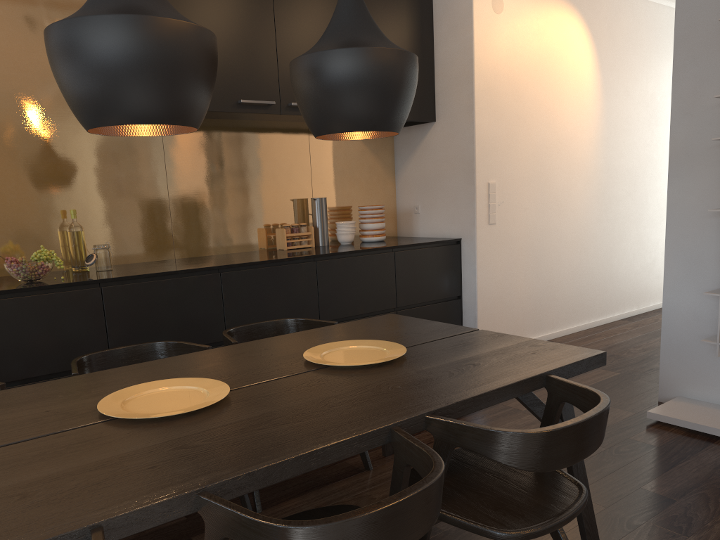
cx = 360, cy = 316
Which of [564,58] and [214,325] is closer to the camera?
[214,325]

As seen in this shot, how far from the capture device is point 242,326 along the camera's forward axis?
2815 mm

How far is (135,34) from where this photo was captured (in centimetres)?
139

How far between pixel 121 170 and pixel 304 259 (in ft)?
3.93

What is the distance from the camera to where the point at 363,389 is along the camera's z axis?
1763 millimetres

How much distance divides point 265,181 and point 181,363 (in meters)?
2.38

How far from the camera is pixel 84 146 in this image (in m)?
3.55

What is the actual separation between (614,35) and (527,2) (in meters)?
1.14

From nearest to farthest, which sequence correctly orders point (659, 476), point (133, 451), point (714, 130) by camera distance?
1. point (133, 451)
2. point (659, 476)
3. point (714, 130)

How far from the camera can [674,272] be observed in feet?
10.9

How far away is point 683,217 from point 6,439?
10.5 ft

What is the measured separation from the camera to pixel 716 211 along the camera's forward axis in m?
2.91

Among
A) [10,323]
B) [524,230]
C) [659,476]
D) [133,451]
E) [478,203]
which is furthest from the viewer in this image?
[524,230]

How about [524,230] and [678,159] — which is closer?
[678,159]

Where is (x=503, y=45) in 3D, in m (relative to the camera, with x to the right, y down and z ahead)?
(1.00, -1.89, 4.34)

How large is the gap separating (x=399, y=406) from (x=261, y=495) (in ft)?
4.11

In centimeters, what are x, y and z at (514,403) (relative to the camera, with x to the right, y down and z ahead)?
(89, 50, 359)

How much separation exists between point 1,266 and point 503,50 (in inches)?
137

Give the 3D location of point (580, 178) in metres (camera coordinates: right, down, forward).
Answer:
(1.80, -1.13, 5.08)

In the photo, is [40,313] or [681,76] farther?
[681,76]

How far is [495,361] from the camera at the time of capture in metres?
1.99

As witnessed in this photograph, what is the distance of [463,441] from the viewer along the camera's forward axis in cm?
150

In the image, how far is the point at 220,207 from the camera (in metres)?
4.10
